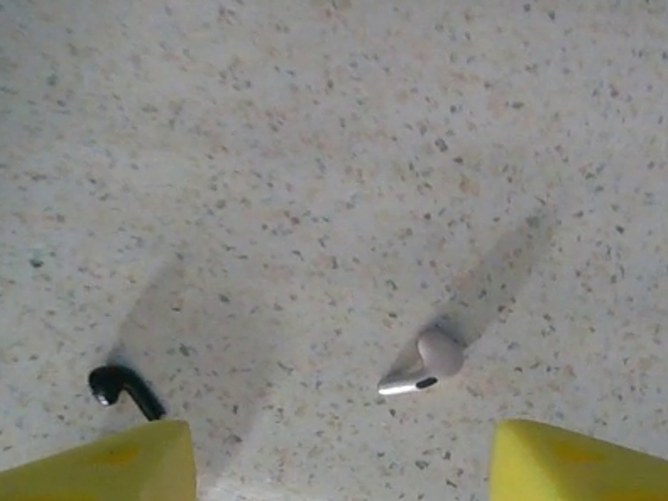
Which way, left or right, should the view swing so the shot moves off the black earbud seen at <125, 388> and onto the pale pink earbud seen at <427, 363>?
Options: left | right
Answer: right
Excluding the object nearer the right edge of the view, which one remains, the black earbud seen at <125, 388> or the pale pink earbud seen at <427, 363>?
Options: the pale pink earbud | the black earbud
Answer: the black earbud
